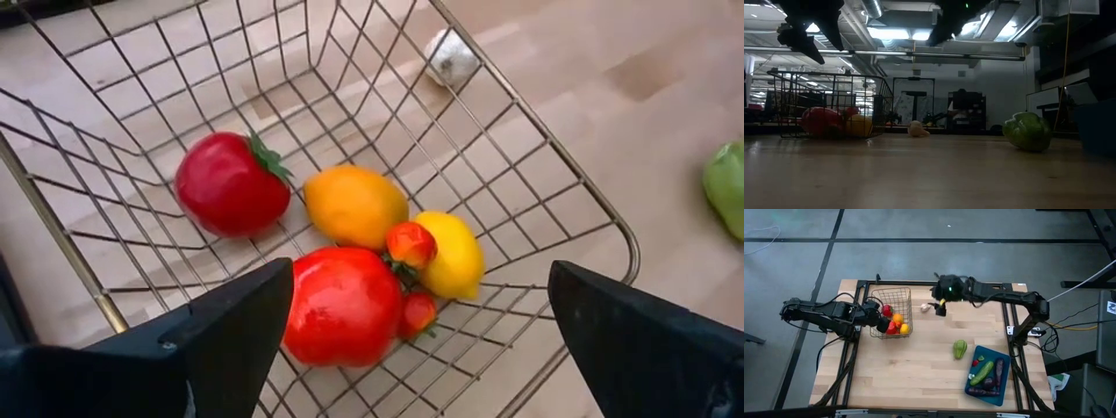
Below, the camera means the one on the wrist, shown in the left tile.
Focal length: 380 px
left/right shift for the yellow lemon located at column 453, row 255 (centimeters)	right by 4.2
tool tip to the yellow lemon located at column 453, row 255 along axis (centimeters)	13.4
